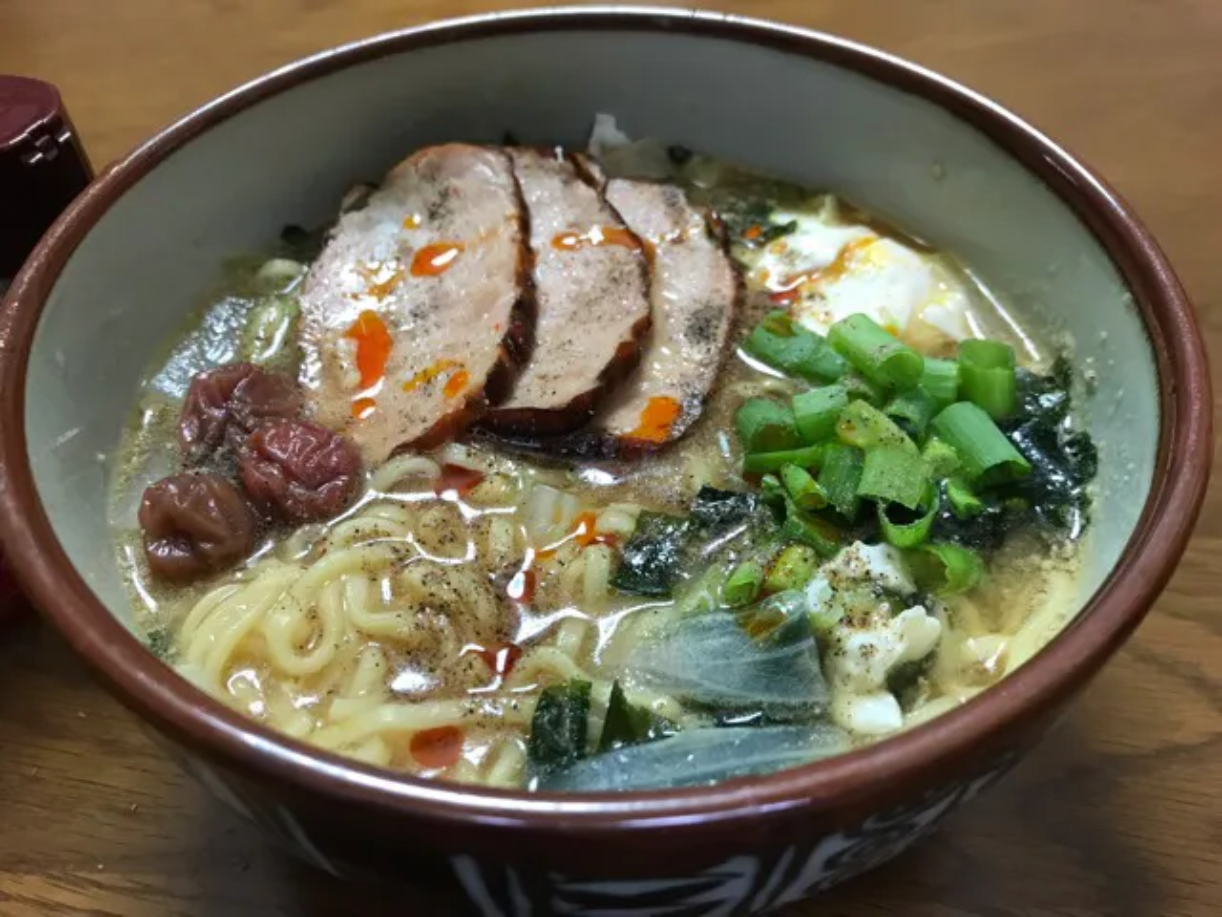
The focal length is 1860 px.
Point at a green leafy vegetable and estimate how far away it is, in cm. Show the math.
Pixel: (701, 757)
Edge pixels: (541, 784), (846, 738)
Size in pixels = √((846 − 541)² + (784 − 738)²) = 308 px
Real size ≈ 4.2 cm
Depth = focal length × real size / size in pixels = 1860 × 4.2 / 308 = 25.4 cm
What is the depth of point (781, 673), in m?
0.261
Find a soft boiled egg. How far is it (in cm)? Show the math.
Pixel: (860, 277)
Edge pixels: (745, 253), (970, 314)
Size in pixels = √((970 − 745)² + (314 − 253)²) = 233 px
Real size ≈ 4.0 cm
Depth = focal length × real size / size in pixels = 1860 × 4.0 / 233 = 31.9 cm
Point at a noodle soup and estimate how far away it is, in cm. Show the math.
Pixel: (602, 474)
Edge pixels: (113, 482), (1091, 474)
Size in pixels = √((1091 − 113)² + (482 − 474)²) = 978 px
Real size ≈ 15.1 cm
Depth = focal length × real size / size in pixels = 1860 × 15.1 / 978 = 28.7 cm
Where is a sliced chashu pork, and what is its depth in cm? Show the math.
Pixel: (421, 300)
Edge pixels: (363, 453), (482, 148)
Size in pixels = √((482 − 363)² + (453 − 148)²) = 327 px
Real size ≈ 5.5 cm
Depth = focal length × real size / size in pixels = 1860 × 5.5 / 327 = 31.3 cm
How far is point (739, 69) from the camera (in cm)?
33.2
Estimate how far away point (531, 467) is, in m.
0.294
